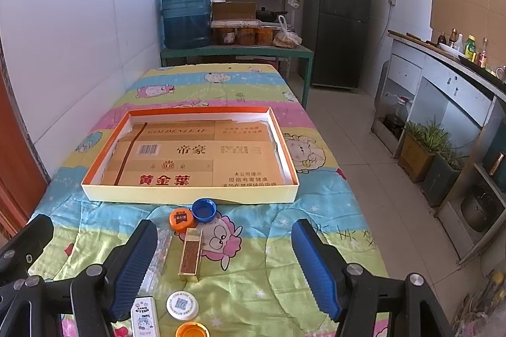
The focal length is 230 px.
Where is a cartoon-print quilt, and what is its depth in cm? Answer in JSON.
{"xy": [270, 334], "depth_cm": 17.1}
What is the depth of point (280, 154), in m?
0.372
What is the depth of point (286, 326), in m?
0.177
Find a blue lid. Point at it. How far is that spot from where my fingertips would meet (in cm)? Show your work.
Where the fingertips would meet: at (227, 225), depth ≈ 12.9 cm
Blue lid: at (203, 208), depth ≈ 29.3 cm
Ahead = object depth - fingertip depth = 29.3 - 12.9 = 16.4 cm
Right of the fingertips ≈ -2.9 cm
Down from the fingertips ≈ 2.4 cm
Distance = sqrt(ahead^2 + right^2 + down^2) = sqrt(16.4^2 + (-2.9)^2 + 2.4^2) = 16.8 cm
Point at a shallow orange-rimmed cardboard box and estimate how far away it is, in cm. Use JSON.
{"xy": [281, 193], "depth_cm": 29.2}
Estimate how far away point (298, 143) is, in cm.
41.5
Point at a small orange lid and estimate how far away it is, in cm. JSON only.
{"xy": [180, 218], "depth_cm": 27.1}
